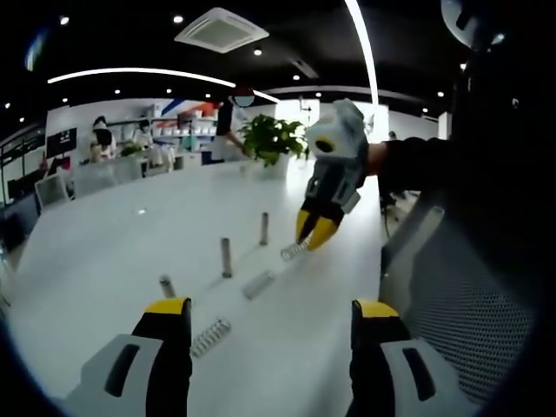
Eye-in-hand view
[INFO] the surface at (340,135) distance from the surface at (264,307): 22.4cm
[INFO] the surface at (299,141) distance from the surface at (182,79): 456.0cm
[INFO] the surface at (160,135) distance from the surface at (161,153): 215.2cm
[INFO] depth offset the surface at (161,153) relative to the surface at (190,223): 188.2cm
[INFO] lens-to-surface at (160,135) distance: 367.4cm
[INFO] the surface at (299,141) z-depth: 87.8cm
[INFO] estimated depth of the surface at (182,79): 323.8cm
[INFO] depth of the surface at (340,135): 19.7cm
